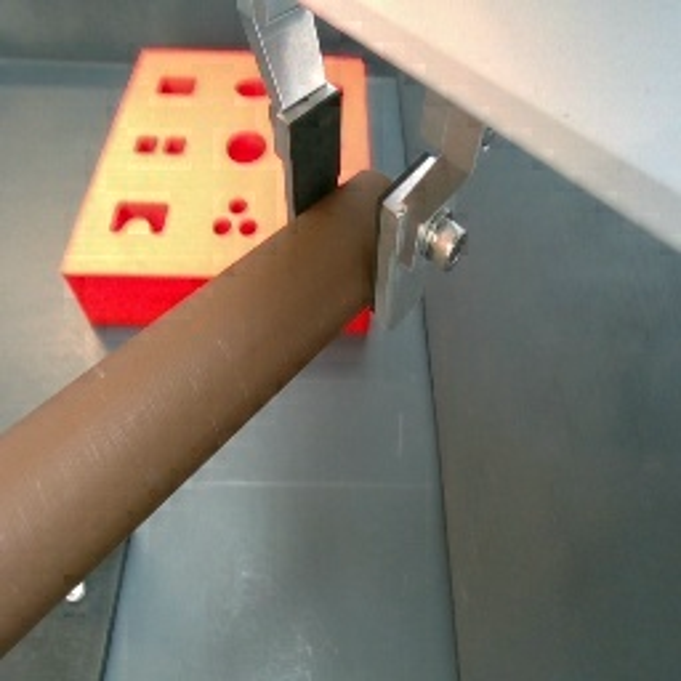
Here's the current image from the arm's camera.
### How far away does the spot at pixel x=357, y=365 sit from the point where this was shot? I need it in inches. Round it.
13 inches.

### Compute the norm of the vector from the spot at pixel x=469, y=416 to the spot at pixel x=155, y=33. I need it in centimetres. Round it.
47 centimetres.

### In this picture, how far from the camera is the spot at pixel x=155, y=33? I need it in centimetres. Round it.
48 centimetres.

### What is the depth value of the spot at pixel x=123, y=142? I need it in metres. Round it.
0.36 metres.

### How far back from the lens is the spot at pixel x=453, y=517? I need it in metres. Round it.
0.27 metres.

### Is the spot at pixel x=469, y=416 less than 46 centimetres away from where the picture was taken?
Yes.

